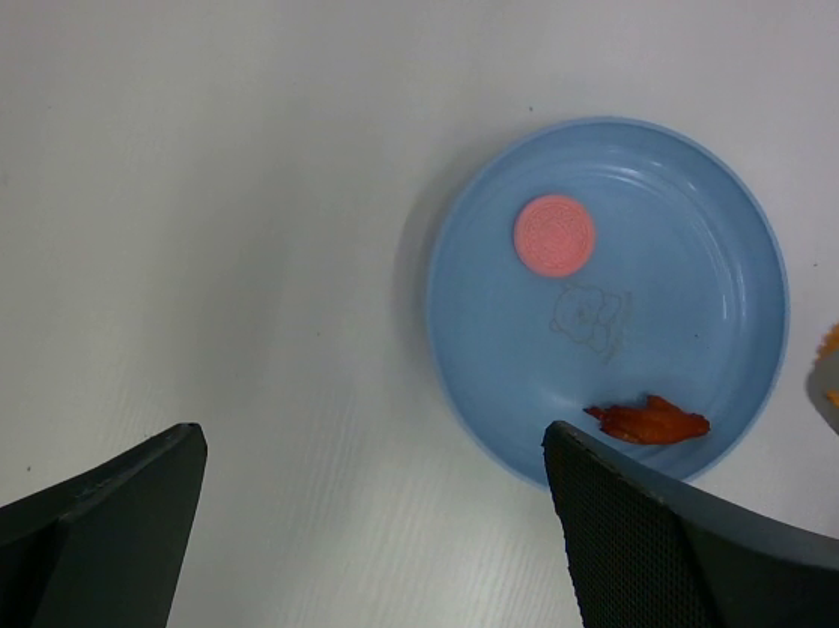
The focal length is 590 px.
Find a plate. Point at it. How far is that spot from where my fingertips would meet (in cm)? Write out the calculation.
Where the fingertips would meet: at (369, 437), depth: about 14.9 cm
Plate: at (687, 226), depth: about 32.7 cm
Ahead = object depth - fingertip depth = 32.7 - 14.9 = 17.8 cm
Right of the fingertips: about 18.0 cm
Down from the fingertips: about -9.5 cm
Distance = sqrt(ahead^2 + right^2 + down^2) = sqrt(17.8^2 + 18.0^2 + (-9.5)^2) = 27.0 cm
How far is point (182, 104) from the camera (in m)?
0.307
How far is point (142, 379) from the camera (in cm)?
30.8
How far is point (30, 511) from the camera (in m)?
0.093
